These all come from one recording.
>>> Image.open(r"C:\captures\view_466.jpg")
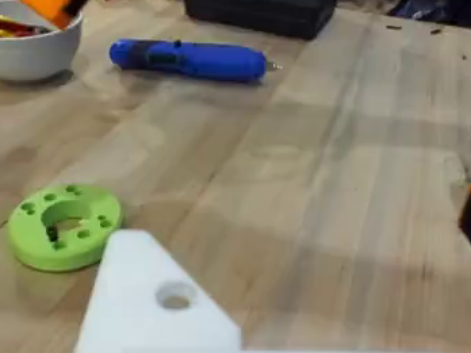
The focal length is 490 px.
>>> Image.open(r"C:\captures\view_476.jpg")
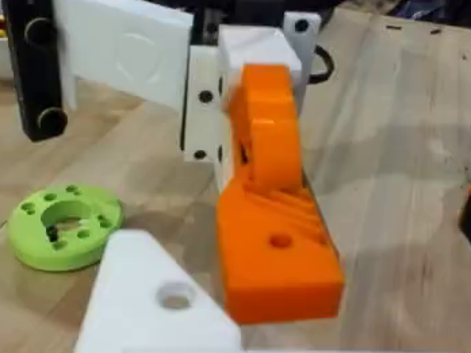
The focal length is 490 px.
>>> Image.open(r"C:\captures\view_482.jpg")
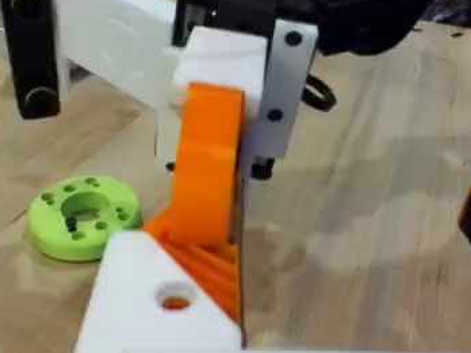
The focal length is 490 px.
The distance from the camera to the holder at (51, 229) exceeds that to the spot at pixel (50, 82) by 0.07m.
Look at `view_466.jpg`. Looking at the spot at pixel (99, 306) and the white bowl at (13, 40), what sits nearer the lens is the spot at pixel (99, 306).
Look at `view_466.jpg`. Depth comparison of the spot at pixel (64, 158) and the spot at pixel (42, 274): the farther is the spot at pixel (64, 158).
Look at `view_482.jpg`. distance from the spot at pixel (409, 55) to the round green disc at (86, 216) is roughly 0.57m
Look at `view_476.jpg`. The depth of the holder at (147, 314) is 0.13m.
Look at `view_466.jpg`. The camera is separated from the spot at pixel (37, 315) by 0.34m.
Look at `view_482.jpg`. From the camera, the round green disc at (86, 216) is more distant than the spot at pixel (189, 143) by 0.26m.
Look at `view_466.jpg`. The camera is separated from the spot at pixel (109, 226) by 0.39m.
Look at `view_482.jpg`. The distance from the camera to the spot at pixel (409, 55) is 0.76m.
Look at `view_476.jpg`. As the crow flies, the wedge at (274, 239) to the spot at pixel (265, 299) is 0.02m.
